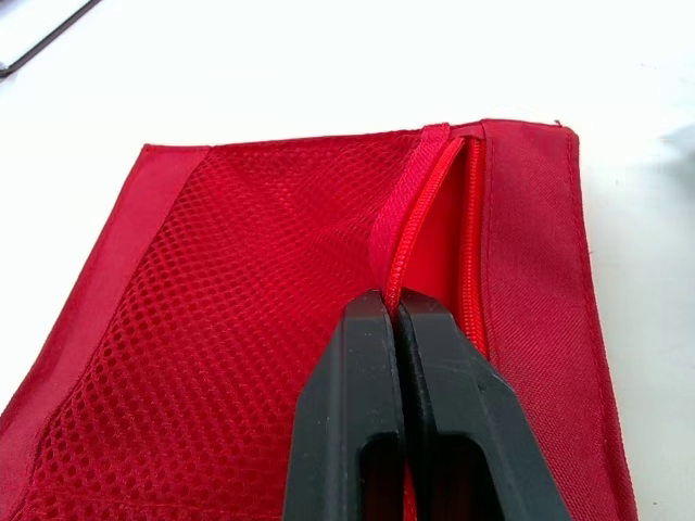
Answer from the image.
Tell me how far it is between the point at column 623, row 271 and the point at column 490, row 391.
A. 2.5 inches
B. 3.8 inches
B
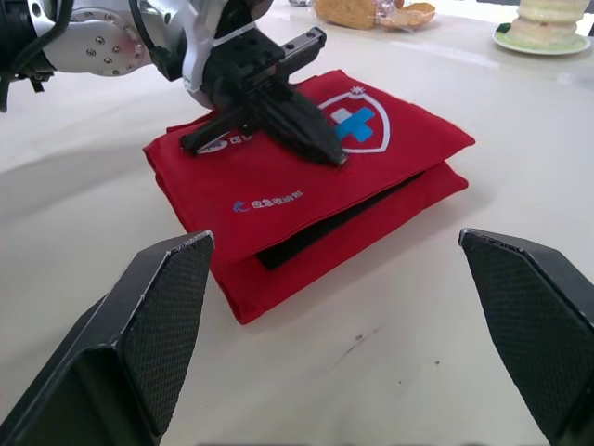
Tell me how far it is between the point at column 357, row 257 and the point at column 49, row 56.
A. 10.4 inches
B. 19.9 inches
A
